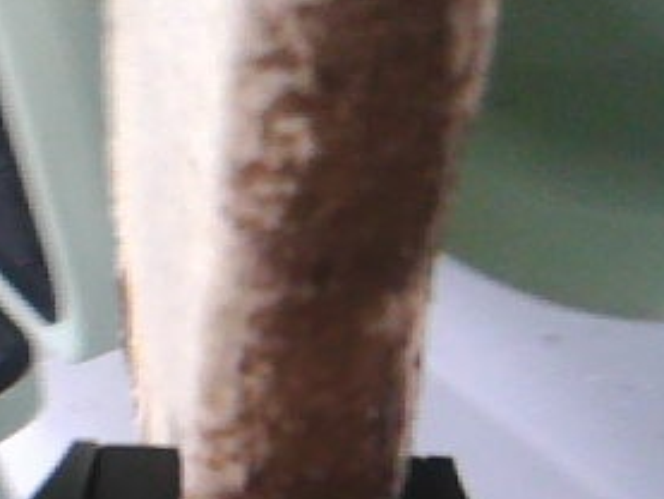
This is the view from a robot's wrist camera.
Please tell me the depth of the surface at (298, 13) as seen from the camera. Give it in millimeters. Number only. 69
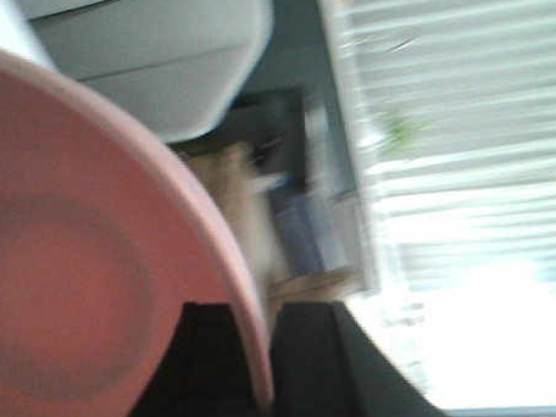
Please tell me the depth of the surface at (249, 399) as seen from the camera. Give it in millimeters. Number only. 84
